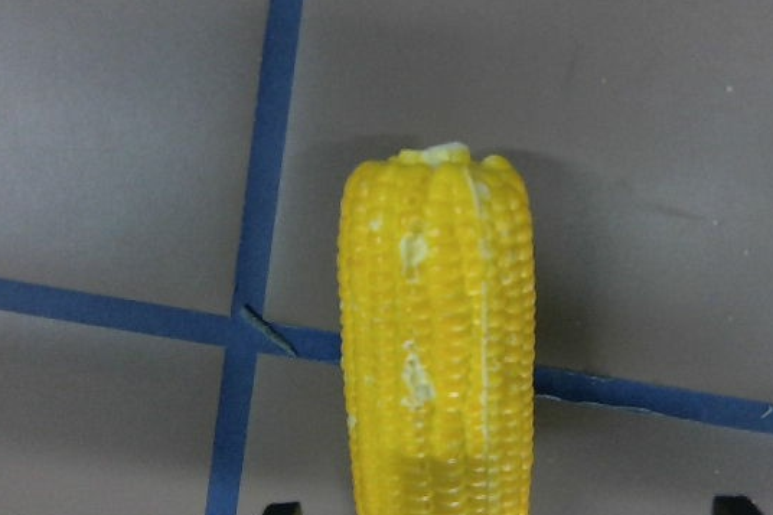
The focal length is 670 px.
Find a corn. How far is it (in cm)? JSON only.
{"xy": [440, 387], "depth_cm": 17.1}
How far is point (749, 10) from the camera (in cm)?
19.0
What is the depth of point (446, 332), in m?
0.168
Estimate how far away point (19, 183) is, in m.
0.201
